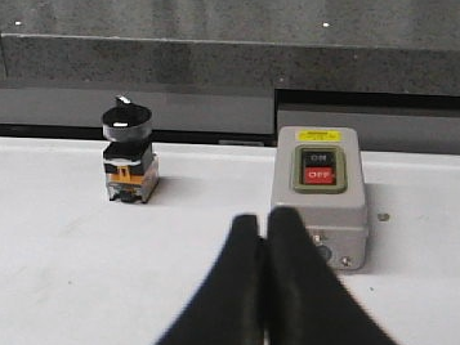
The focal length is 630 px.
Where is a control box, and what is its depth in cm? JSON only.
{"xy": [317, 179], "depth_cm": 39.4}
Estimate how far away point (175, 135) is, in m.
0.55
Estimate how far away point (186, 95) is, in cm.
52.8
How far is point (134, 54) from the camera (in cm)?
50.5
